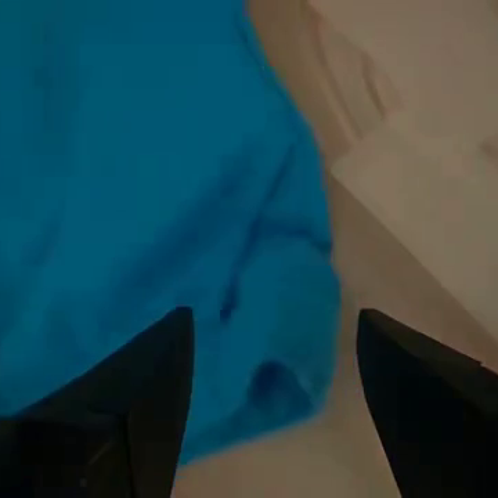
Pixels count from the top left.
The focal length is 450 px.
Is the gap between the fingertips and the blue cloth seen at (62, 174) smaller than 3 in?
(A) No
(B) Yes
A
